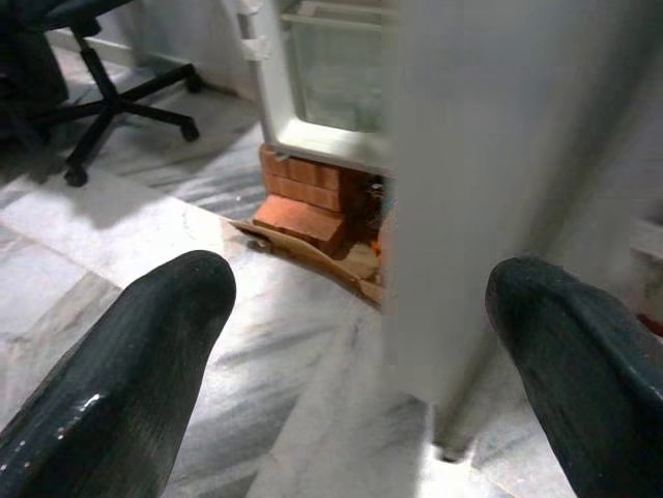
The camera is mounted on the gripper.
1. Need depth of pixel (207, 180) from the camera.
1.203 m.
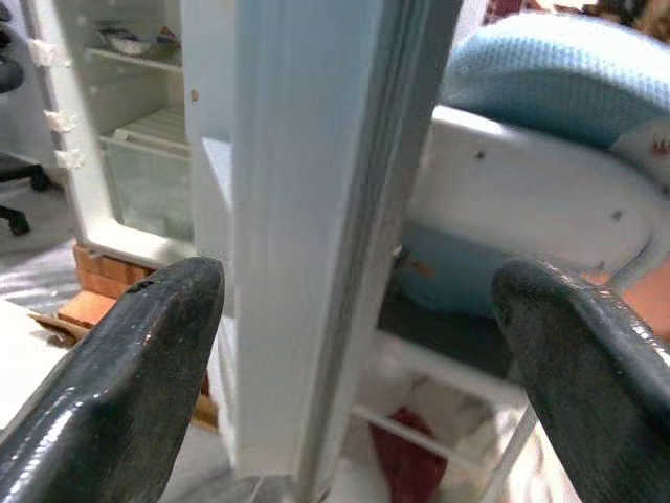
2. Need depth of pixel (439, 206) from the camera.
0.518 m.
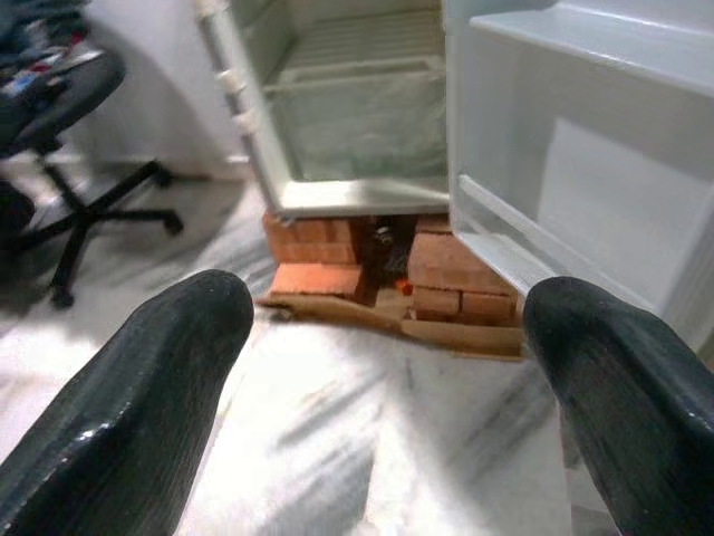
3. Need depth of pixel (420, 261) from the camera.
0.859 m.
